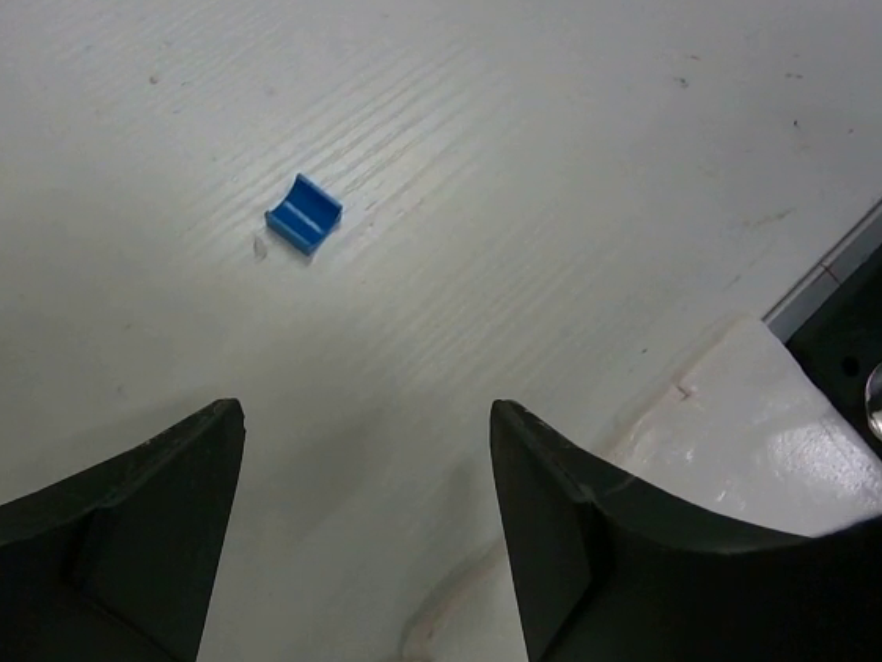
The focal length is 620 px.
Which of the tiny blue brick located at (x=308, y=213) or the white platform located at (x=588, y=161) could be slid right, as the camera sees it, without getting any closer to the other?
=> the white platform
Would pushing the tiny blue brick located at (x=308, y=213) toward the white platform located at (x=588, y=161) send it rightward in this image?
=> yes
